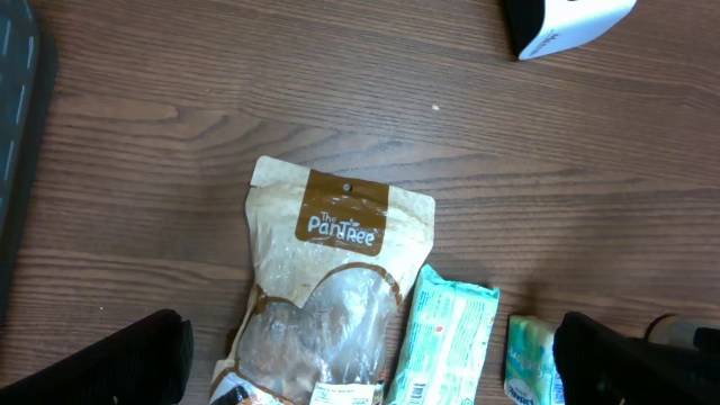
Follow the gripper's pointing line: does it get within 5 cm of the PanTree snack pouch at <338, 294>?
no
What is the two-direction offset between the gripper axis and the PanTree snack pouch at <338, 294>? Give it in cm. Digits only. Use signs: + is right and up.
(-1.8, -11.6)
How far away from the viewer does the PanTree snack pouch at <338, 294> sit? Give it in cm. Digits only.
28.3
